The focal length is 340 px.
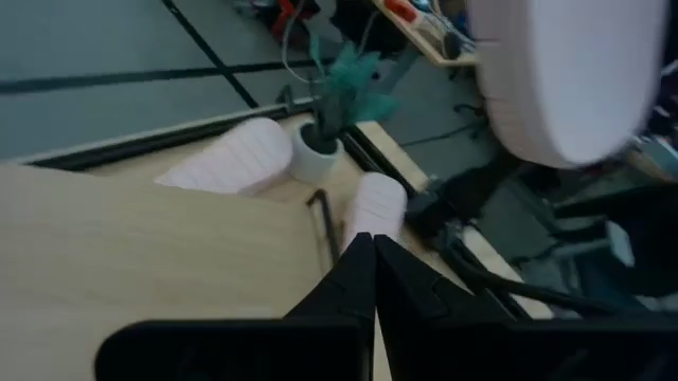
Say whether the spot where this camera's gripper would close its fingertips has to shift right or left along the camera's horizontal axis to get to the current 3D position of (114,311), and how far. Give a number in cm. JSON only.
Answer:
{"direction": "left", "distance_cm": 17.7}

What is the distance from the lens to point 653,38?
5.39 inches

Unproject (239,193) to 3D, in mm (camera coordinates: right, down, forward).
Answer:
(-147, -1, 499)

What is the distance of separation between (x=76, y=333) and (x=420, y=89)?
11.977ft

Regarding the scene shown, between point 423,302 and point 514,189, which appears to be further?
point 514,189

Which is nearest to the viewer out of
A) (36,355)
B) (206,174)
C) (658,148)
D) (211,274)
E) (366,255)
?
(366,255)

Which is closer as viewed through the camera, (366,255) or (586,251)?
(366,255)

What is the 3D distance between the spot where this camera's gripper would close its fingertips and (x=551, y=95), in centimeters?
8.7

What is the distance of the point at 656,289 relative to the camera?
1825 mm

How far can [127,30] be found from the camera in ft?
6.281

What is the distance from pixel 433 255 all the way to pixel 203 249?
52.0cm

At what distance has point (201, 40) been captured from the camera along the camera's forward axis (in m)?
2.215

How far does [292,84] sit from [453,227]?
1.990 m

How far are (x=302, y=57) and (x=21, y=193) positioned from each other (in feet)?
8.816

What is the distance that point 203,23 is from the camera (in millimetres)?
2338

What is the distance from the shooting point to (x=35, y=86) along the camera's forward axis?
1.429 meters

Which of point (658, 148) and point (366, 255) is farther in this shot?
point (658, 148)

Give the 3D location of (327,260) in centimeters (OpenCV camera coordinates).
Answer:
(-1.5, 7.3, 37.7)

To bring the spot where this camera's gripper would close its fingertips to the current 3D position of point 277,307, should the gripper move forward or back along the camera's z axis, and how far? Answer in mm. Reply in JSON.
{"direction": "forward", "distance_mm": 206}

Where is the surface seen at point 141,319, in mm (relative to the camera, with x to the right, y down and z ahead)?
(-150, 94, 256)

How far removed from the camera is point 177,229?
0.312 m

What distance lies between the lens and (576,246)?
6.265 ft

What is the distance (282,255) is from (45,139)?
1474 mm

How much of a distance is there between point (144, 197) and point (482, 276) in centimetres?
62.3

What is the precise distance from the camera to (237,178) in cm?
50.0

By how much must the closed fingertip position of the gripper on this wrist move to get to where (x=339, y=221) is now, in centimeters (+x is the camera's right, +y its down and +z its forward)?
(-1.3, 3.2, 52.2)

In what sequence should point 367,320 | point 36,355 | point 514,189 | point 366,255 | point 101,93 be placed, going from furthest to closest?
point 514,189
point 101,93
point 36,355
point 366,255
point 367,320
